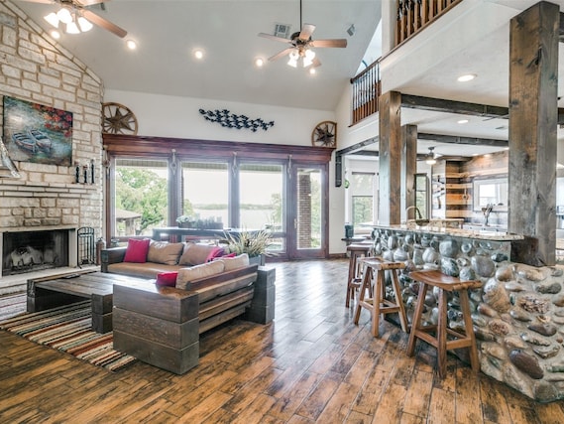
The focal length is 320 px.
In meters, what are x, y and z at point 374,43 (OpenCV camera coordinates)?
(2.60, -4.75, 8.98)

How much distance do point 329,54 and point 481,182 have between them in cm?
478

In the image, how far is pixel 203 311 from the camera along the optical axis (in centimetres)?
284

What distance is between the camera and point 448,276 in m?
2.70

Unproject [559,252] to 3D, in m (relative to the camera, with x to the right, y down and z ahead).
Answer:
(2.39, 0.35, 2.68)

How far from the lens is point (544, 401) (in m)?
2.09

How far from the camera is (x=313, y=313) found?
152 inches

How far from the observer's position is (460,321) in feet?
8.89

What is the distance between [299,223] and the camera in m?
7.65

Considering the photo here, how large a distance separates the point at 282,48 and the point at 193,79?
6.33 ft

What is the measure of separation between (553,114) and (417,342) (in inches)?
85.8

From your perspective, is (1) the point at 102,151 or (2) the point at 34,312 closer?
(2) the point at 34,312

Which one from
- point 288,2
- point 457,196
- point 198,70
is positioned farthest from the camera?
point 457,196

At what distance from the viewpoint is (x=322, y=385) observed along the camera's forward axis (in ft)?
7.60

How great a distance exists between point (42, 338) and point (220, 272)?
1.83 m

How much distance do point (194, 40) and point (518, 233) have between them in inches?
235

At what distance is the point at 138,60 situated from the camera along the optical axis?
6161 mm

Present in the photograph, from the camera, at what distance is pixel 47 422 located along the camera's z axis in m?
1.97

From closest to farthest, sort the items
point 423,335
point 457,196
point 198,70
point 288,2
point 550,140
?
1. point 550,140
2. point 423,335
3. point 288,2
4. point 198,70
5. point 457,196

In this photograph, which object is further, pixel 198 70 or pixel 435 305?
pixel 198 70

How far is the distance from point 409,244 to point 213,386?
7.58 feet

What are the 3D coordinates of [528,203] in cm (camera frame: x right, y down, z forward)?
(178, -6, 226)

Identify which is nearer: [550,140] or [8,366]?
[550,140]
